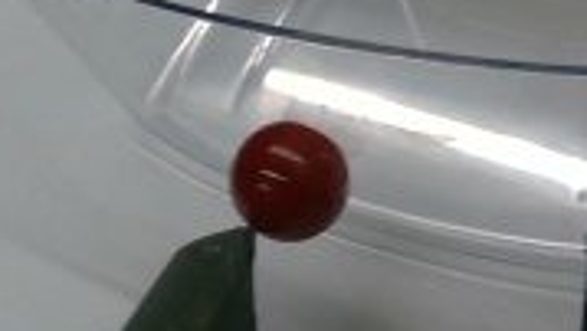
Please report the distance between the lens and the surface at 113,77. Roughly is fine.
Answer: I'd estimate 18 cm.
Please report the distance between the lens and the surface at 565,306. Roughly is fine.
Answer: I'd estimate 12 cm.
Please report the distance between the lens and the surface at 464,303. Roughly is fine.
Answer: I'd estimate 12 cm.
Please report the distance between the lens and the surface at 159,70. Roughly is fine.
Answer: I'd estimate 18 cm.
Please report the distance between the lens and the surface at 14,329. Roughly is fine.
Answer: I'd estimate 14 cm.
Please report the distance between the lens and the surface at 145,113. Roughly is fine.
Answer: I'd estimate 17 cm.
